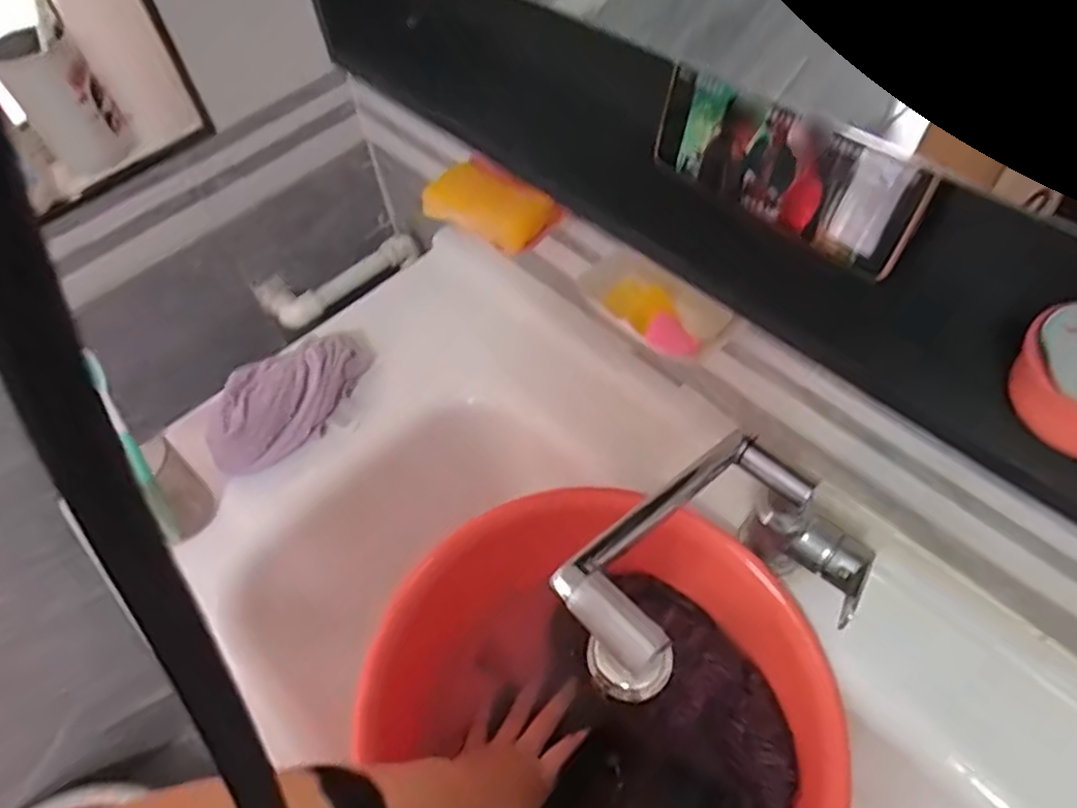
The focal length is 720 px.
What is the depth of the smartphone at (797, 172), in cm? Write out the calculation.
Edges: (666, 97), (917, 228)
Actual size across the line of sight ≈ 16.5 cm
Size in pixels = sqrt((917 - 666)^2 + (228 - 97)^2) = 283 px
Distance = focal length * actual size / size in pixels = 720 * 16.5 / 283 = 42.0 cm
